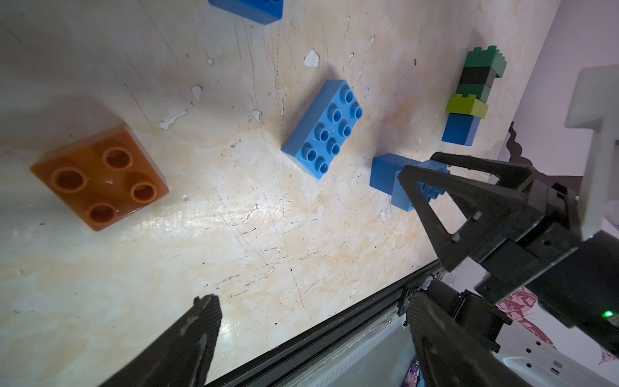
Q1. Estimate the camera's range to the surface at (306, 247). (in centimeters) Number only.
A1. 21.1

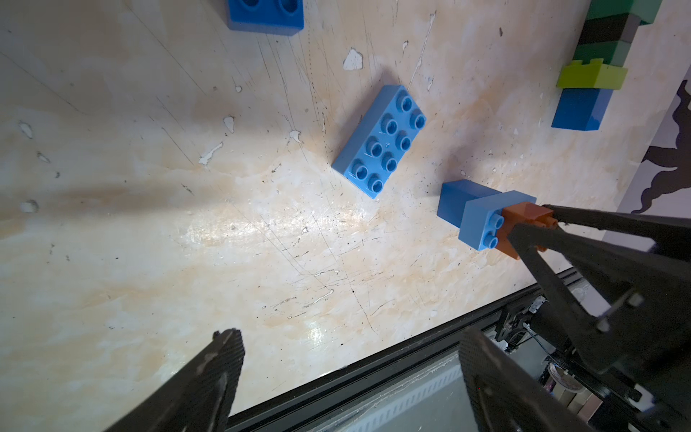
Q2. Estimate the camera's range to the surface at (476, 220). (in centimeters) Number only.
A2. 18.0

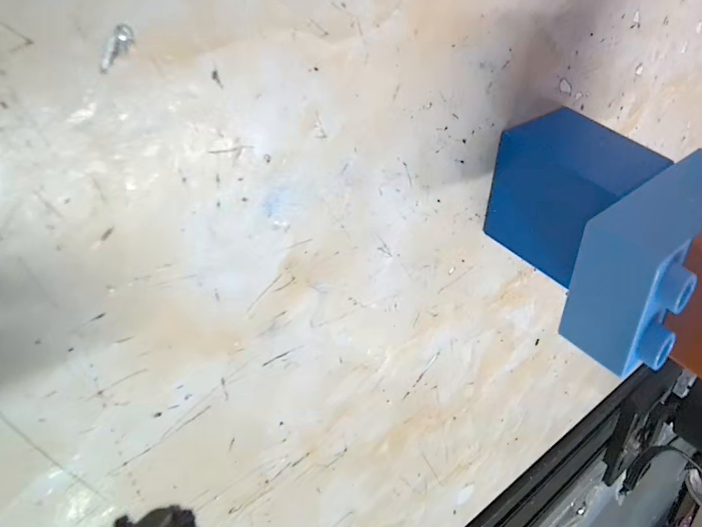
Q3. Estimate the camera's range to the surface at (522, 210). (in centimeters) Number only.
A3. 18.0

